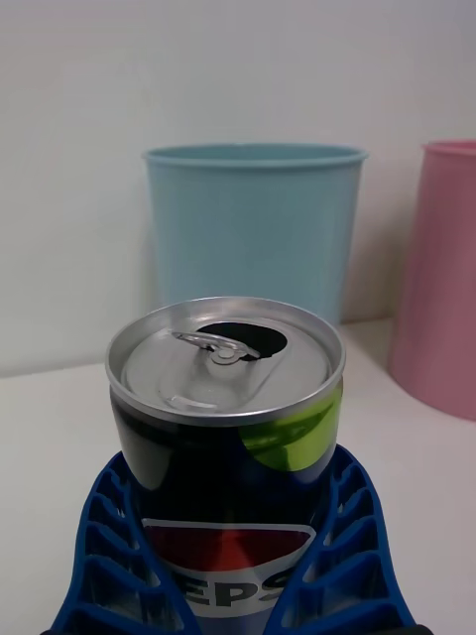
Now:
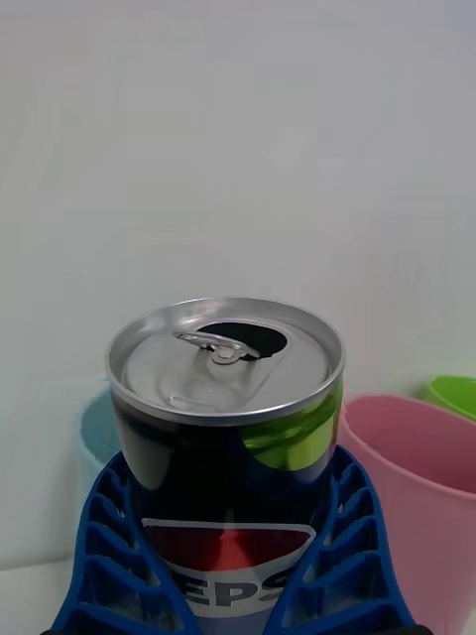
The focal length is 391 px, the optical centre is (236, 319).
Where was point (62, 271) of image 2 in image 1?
[98, 23]
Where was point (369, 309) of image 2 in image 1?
[443, 50]
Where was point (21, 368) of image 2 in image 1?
[80, 147]
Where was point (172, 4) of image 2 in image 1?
out of view
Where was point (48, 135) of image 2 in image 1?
out of view
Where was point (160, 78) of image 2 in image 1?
out of view
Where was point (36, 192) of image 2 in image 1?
out of view
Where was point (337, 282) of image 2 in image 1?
[403, 14]
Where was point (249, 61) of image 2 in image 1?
out of view
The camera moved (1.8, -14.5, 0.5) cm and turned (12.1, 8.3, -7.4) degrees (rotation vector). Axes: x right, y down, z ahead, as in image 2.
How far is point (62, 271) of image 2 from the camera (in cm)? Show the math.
Match in image 1: (98, 23)
Lens distortion: small
Corrected for the turn = (98, 23) rotated by (-12.1, -8.3, 7.4) degrees = (86, 108)
Parallax in y = 108 - 271 = -163 px
Pixels from centre = 108 - 319 = -211 px
Depth = (focal length * move down - pixels from centre * move ahead) / parallax = (391 * (-14.5) - (-211) * 0.5) / (-163) = (-5669.5 - (-105.5)) / (-163) = -5564 / (-163) = 34.1 cm
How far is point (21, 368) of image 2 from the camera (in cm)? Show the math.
Match in image 1: (80, 147)
Lens distortion: small
Corrected for the turn = (80, 147) rotated by (-12.1, -8.3, 7.4) degrees = (43, 209)
Parallax in y = 209 - 368 = -159 px
Pixels from centre = 209 - 319 = -110 px
Depth = (focal length * move down - pixels from centre * move ahead) / parallax = (391 * (-14.5) - (-110) * 0.5) / (-159) = (-5669.5 - (-55)) / (-159) = -5614.5 / (-159) = 35.3 cm
